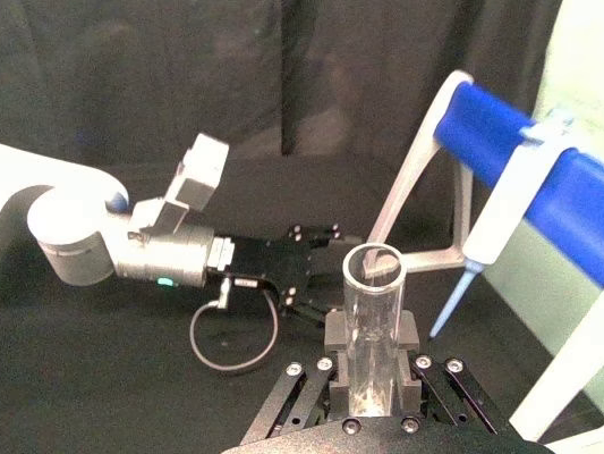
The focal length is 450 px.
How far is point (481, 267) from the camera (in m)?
0.39
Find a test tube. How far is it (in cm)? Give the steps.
Location: (375, 271)
Edges: (346, 329), (398, 329)
Apparent span = 398 - 346 = 52 px
Physical span ≈ 1.8 cm
Depth = focal length * physical span / apparent span = 450 * 1.8 / 52 = 15.6 cm
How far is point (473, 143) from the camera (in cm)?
44.6
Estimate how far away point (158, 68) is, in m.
0.72
